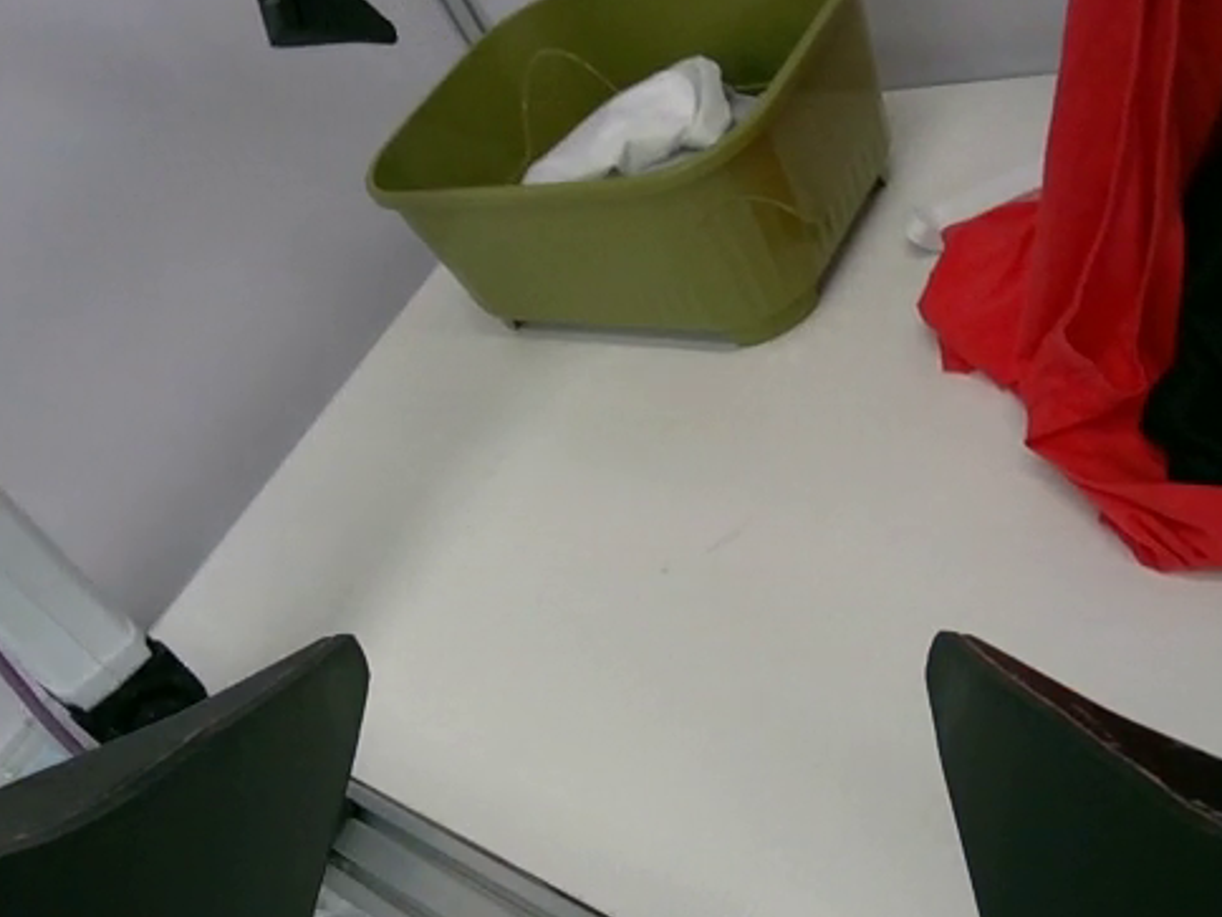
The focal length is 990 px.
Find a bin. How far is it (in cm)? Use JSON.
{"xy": [650, 248], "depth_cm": 65.9}
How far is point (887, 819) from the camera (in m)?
0.477
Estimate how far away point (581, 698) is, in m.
0.600
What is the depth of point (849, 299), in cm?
71.2
